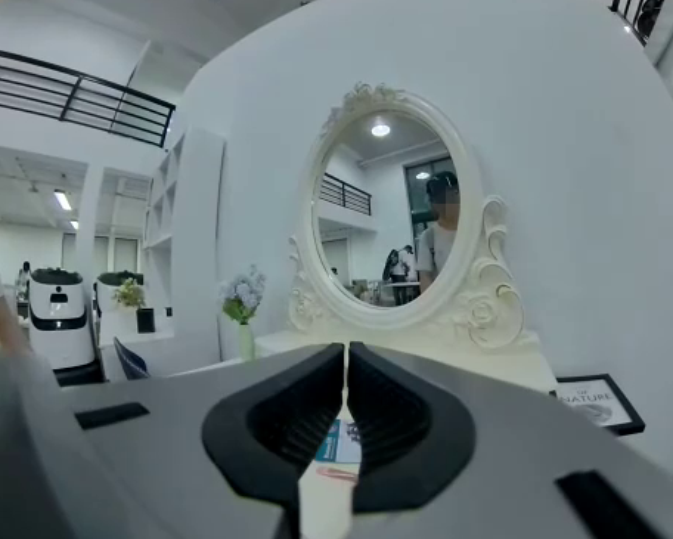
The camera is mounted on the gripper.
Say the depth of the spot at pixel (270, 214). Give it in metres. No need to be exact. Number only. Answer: 0.88
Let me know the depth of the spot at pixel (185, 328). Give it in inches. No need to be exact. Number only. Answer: 41
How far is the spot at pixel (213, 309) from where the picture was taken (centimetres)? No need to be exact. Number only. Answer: 116
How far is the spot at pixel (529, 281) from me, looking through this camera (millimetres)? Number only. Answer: 367
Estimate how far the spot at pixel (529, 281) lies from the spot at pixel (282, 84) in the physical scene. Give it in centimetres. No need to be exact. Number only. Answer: 125
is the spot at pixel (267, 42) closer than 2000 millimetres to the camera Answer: Yes
